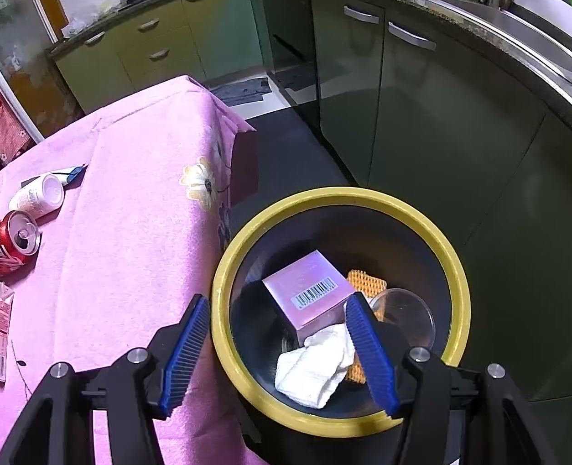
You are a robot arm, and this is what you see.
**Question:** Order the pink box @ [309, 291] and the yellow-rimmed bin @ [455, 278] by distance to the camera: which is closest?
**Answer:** yellow-rimmed bin

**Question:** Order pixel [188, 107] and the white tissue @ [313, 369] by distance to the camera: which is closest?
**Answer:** white tissue @ [313, 369]

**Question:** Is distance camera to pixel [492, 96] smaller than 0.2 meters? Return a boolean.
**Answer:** False

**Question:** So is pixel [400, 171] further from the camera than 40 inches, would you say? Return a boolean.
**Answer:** False

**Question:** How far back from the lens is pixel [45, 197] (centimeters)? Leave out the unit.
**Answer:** 23.7

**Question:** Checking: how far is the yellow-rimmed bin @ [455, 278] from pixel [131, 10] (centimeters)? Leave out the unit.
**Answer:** 184.1

